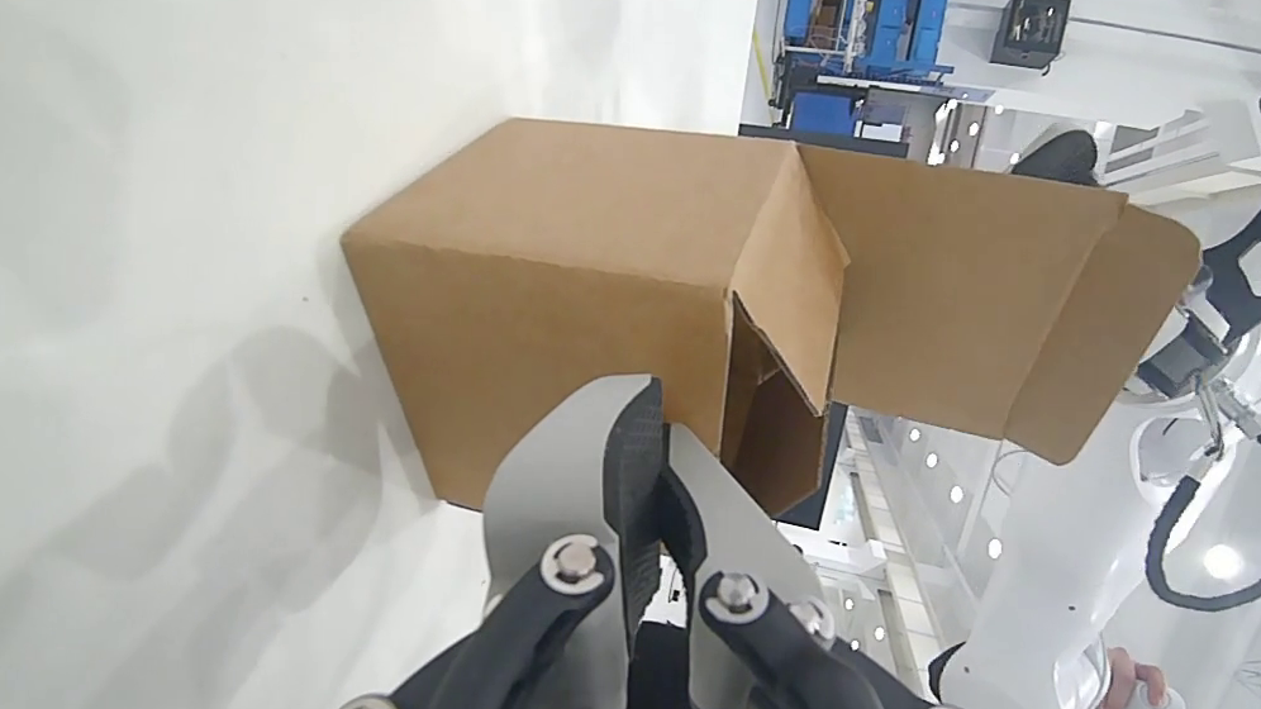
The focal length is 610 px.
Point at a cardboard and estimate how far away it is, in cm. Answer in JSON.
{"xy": [777, 280], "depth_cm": 12.5}
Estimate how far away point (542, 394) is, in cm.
13.5
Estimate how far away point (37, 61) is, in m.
0.064
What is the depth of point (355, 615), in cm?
14.4
